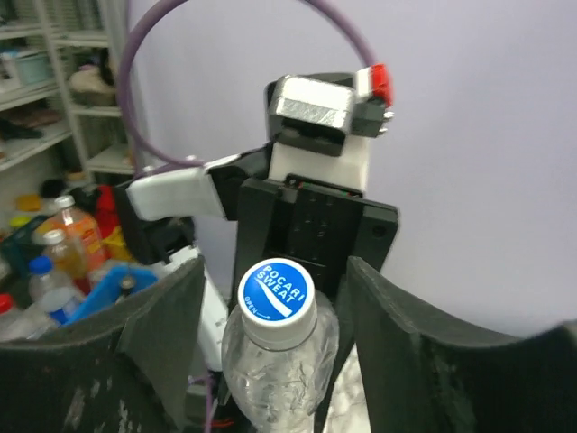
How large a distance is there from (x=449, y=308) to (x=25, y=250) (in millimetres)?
2184

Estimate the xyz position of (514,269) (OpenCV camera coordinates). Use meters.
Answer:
(0.467, 0.105, 0.733)

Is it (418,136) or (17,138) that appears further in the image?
(17,138)

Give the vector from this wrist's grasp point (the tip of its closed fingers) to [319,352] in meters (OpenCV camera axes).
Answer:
(0.018, 0.040, 0.007)

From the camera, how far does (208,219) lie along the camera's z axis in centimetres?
79.1

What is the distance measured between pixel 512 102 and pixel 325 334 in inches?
22.99

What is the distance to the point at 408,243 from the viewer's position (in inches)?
29.01

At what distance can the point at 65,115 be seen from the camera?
94.50 inches

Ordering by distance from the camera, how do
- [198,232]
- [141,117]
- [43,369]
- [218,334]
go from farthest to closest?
[198,232], [141,117], [218,334], [43,369]

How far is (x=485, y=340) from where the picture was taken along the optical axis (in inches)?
2.37

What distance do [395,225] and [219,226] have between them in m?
0.642

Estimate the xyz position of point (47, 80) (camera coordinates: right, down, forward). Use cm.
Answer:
(-151.8, -86.1, 217.1)

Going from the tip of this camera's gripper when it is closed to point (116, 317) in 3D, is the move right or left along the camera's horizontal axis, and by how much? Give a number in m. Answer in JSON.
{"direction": "left", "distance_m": 0.037}

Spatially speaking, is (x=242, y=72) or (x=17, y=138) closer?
(x=242, y=72)

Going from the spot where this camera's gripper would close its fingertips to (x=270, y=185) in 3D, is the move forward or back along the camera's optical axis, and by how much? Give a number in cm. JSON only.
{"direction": "forward", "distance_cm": 5.8}

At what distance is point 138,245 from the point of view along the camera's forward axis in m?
0.493

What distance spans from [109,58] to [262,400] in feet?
7.580

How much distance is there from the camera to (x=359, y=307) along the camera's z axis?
126mm

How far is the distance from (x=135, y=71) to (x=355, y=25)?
0.387 metres

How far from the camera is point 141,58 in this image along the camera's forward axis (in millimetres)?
617

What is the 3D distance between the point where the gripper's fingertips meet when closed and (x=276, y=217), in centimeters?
6.9

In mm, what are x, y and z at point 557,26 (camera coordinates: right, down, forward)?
(387, -280, 509)

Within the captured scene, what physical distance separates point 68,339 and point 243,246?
14.0 cm

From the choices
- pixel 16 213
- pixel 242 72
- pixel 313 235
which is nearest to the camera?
pixel 313 235

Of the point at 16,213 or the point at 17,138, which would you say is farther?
the point at 16,213

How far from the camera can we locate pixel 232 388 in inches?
6.71

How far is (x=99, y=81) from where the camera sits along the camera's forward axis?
2021mm
